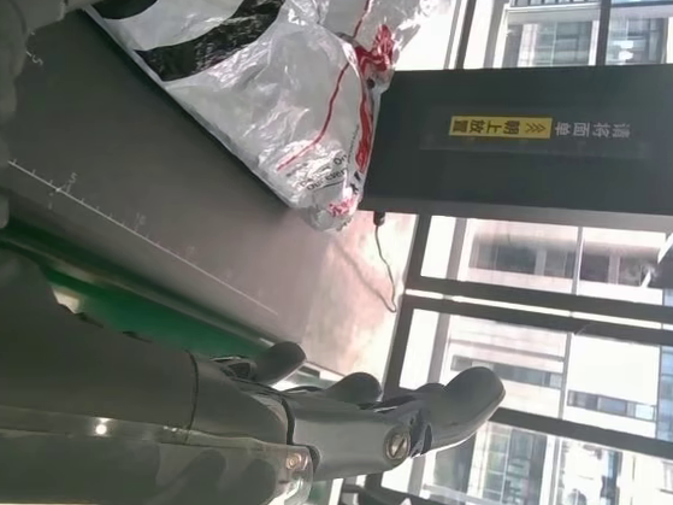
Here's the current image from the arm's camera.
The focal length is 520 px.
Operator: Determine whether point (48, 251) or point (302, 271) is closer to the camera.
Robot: point (48, 251)
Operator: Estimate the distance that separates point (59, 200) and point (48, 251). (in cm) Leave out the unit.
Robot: 4.6
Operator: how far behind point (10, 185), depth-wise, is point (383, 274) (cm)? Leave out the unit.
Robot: 55.5
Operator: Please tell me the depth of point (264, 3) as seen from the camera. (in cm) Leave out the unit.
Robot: 29.7
